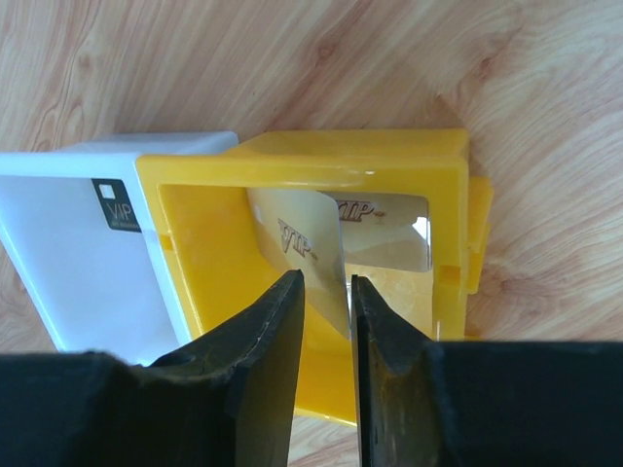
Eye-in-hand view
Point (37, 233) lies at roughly 23.7 cm from the camera.
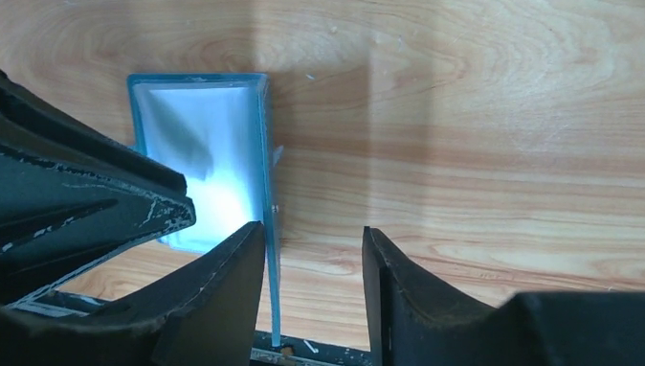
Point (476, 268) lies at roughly 20.9 cm from the camera.
